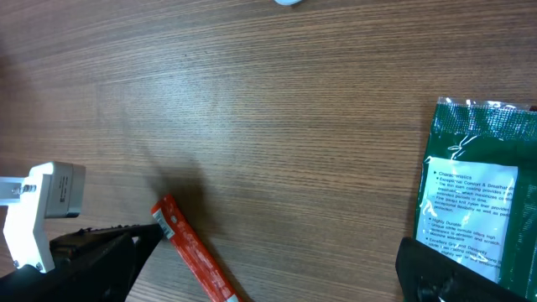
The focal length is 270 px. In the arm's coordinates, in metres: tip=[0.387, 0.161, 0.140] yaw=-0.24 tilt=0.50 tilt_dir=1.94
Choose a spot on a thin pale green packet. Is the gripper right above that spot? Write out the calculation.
Thin pale green packet: at (476, 208)
Where the gripper would land: (317, 186)
Error right in the image ≈ 0.112 m
Error up in the image ≈ -0.008 m
Image right, in the arm's axes = (cos(yaw), sin(yaw)) = (cos(-0.24), sin(-0.24)) = (0.971, -0.238)
Image up, in the arm's axes = (-sin(yaw), cos(yaw)) = (0.238, 0.971)
Move = error right × image right + error up × image up = 0.112 × (0.971, -0.238) + (-0.008) × (0.238, 0.971) = (0.107, -0.034) m
Target = tip + move = (0.387, 0.161) + (0.107, -0.034) = (0.494, 0.127) m
Length of the move = √(0.107² + (-0.034)²) = 0.112 m
Lined up (within 0.02 m)? 0.112 ≥ 0.02, so no
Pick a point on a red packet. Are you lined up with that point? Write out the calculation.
Red packet: at (178, 230)
Where the gripper would land: (317, 186)
Error right in the image ≈ -0.140 m
Error up in the image ≈ -0.053 m
Image right, in the arm's axes = (cos(yaw), sin(yaw)) = (cos(-0.24), sin(-0.24)) = (0.971, -0.238)
Image up, in the arm's axes = (-sin(yaw), cos(yaw)) = (0.238, 0.971)
Move = error right × image right + error up × image up = -0.140 × (0.971, -0.238) + (-0.053) × (0.238, 0.971) = (-0.149, -0.018) m
Target = tip + move = (0.387, 0.161) + (-0.149, -0.018) = (0.238, 0.143) m
Length of the move = √((-0.149)² + (-0.018)²) = 0.150 m
Lined up (within 0.02 m)? 0.150 ≥ 0.02, so no
